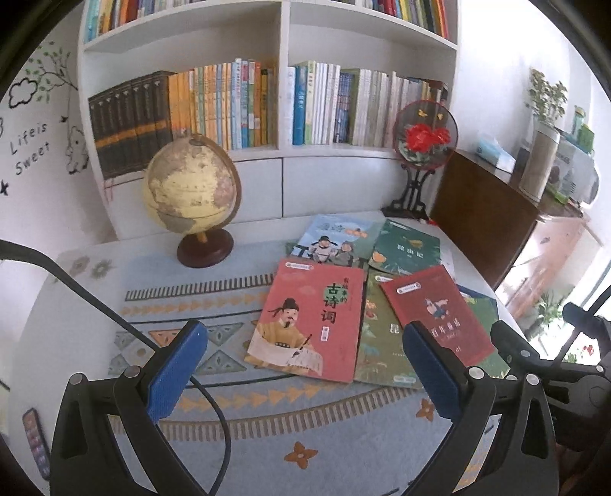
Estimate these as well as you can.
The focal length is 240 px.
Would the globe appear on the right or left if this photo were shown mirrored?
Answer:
right
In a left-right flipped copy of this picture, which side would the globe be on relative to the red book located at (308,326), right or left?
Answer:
right
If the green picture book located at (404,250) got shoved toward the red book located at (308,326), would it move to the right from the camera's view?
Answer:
no
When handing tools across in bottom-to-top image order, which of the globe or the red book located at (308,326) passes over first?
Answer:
the red book
